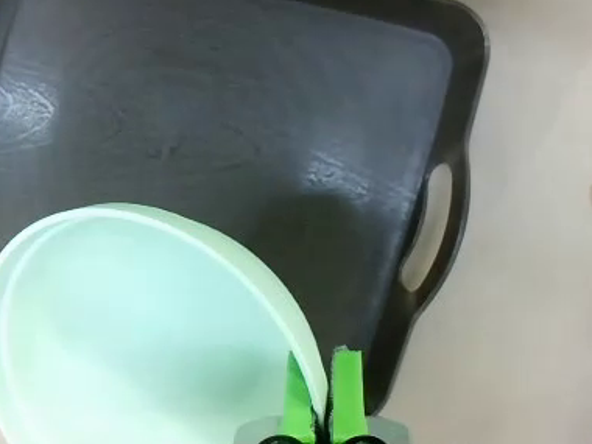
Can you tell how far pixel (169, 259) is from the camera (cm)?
Roughly 15.2 centimeters
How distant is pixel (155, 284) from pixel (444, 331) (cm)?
Roughly 26.4 centimeters
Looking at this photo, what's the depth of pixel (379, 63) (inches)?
Roughly 14.3 inches
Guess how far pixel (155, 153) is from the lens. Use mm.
Roughly 396 millimeters
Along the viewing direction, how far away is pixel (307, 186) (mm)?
Roughly 378 millimeters
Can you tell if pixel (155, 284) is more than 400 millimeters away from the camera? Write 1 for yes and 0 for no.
0
